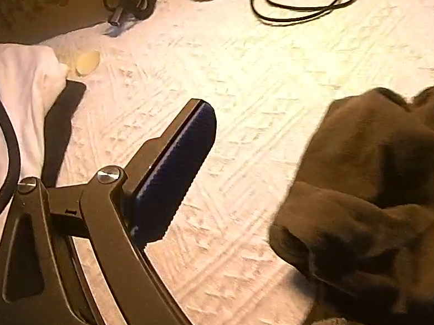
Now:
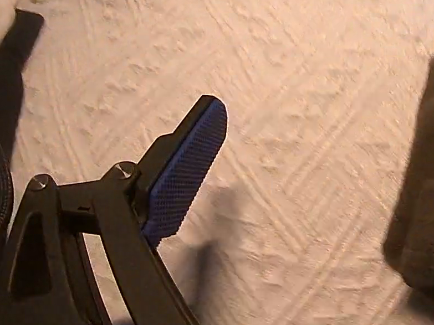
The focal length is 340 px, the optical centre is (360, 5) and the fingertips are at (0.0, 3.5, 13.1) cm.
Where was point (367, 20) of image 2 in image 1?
[299, 75]
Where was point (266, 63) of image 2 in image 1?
[222, 109]
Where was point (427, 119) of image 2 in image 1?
[311, 141]
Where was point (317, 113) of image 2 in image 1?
[249, 141]
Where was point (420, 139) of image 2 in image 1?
[305, 155]
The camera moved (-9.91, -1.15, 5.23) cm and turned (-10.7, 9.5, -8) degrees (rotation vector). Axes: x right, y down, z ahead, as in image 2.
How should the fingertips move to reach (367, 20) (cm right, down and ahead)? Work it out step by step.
Same point in image 1: (299, 75)
Lens distortion: small
With the camera's turn undone = (299, 75) rotated by (10.7, -9.5, 8) degrees = (235, -1)
Shift in x = 235 - 367 = -132 px
Pixels from centre = 235 - 360 = -125 px
Depth = (focal length × move right - pixels from centre × move ahead) / shift = (340 × (-9.91) - (-125) × 5.23) / (-132) = (-3369.4 - (-653.75)) / (-132) = -2715.65 / (-132) = 20.6 cm
Right of the camera = (x - centre x) × depth / focal length = (367 - 360) × 20.6 / 340 = 0.4 cm
Down from the camera = (y - centre y) × depth / focal length = (20 - 5) × 20.6 / 340 = 0.9 cm
Offset = (right, down, depth) - fingertips = (0.4, 0.9, 20.6) - (0.0, 3.5, 13.1) = (0.4, -2.6, 7.5) cm
Between the fingers? no
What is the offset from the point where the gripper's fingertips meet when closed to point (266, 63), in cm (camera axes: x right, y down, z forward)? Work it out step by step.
Same point in image 1: (222, 109)
Lens distortion: too large to triangulate
Estimated depth ≈ 16.6 cm
Right of the camera ≈ -4.8 cm
Down from the camera ≈ 2.9 cm
Offset = (right, down, depth) - fingertips = (-4.8, 2.9, 16.6) - (0.0, 3.5, 13.1) = (-4.8, -0.6, 3.5) cm
Between the fingers? no
